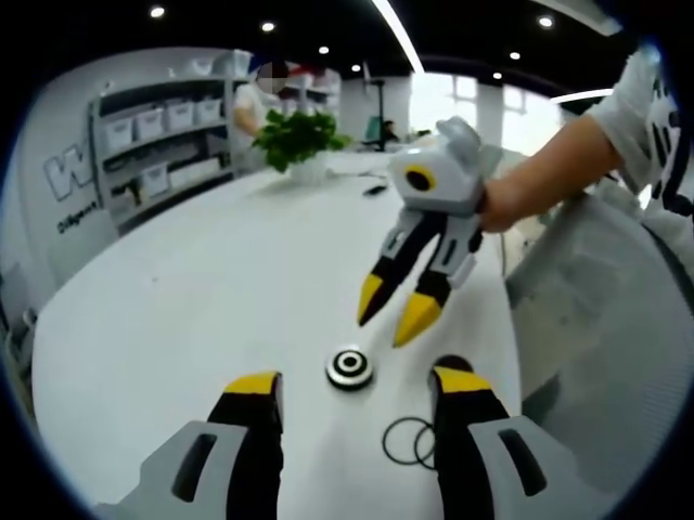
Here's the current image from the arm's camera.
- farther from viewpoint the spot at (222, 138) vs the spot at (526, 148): The spot at (526, 148).
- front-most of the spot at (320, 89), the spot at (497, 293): The spot at (497, 293).
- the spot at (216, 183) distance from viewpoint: 2.29 meters.
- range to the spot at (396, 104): 3.99 meters.
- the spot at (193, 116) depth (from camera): 1.43 meters.
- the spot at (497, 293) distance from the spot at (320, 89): 3.95 meters.
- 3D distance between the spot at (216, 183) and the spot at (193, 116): 0.97 meters.
